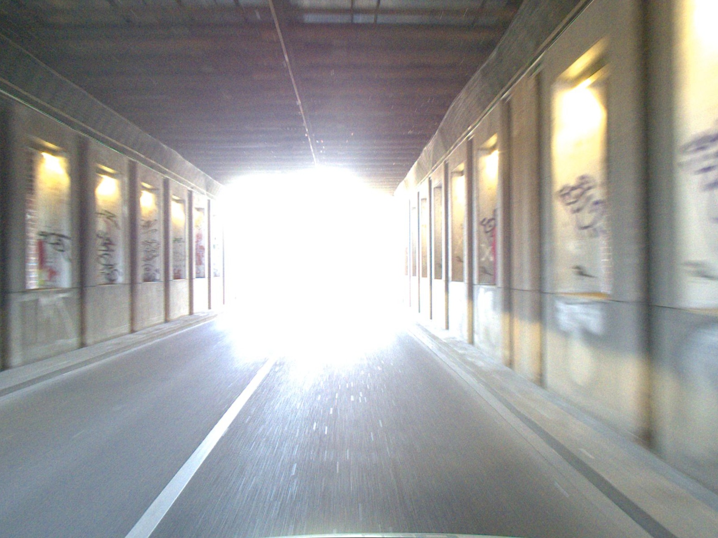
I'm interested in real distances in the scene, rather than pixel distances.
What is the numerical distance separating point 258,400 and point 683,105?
213 inches

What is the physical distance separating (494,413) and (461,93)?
7.28 m

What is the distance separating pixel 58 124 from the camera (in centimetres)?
1223

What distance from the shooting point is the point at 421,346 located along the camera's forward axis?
14.7 meters

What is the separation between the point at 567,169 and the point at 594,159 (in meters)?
0.32

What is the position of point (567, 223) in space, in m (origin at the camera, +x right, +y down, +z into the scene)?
(2.39, -0.50, 8.28)

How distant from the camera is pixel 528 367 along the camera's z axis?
31.2 feet

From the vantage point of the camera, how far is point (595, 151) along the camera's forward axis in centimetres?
825

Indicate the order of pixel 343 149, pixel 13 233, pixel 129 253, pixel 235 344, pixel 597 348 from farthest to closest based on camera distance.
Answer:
1. pixel 343 149
2. pixel 129 253
3. pixel 235 344
4. pixel 13 233
5. pixel 597 348

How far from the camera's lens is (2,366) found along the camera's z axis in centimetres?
1043

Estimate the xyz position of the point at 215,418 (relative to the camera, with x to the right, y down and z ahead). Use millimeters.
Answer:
(-1438, 1430, 7278)

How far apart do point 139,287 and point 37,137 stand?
234 inches

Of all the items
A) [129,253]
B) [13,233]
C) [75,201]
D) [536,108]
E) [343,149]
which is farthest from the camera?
[343,149]

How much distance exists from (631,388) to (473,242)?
796 cm

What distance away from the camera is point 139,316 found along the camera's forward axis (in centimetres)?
1703

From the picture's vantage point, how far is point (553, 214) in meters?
8.35

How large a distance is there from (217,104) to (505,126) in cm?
587

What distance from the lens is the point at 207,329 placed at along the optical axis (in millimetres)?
18692

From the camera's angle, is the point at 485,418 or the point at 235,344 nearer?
the point at 485,418

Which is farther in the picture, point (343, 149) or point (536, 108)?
point (343, 149)

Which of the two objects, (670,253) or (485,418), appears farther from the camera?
(485,418)

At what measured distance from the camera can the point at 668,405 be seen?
5.42 metres

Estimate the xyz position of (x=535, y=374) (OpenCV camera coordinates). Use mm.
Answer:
(2277, 1298, 9342)
